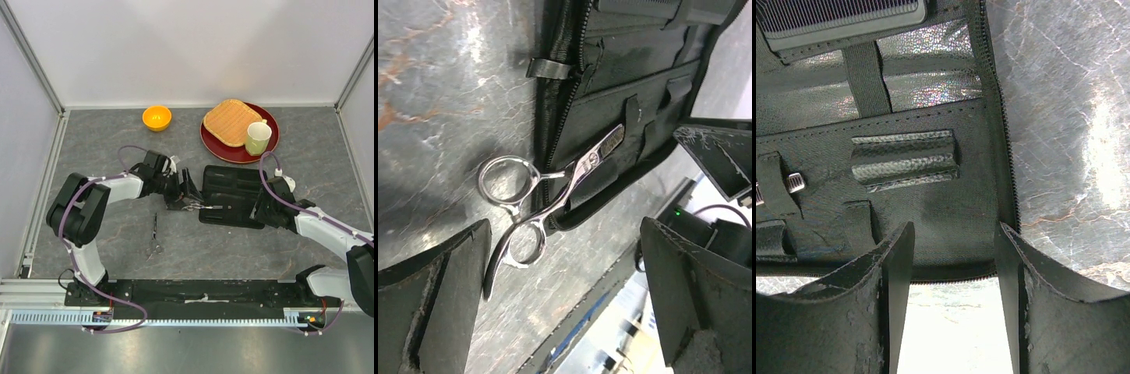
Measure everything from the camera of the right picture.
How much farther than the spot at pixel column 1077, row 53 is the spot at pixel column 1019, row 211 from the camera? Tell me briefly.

Looks like 3.0 centimeters.

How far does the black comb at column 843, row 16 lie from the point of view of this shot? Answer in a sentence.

It's roughly 12.7 centimeters from the lens.

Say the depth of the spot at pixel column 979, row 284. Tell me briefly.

17.3 centimeters or so.

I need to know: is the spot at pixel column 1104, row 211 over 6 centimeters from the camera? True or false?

true

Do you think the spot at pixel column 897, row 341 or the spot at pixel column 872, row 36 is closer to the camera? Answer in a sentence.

I'd say the spot at pixel column 897, row 341.

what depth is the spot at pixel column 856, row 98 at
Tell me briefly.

Somewhere near 14.9 centimeters.

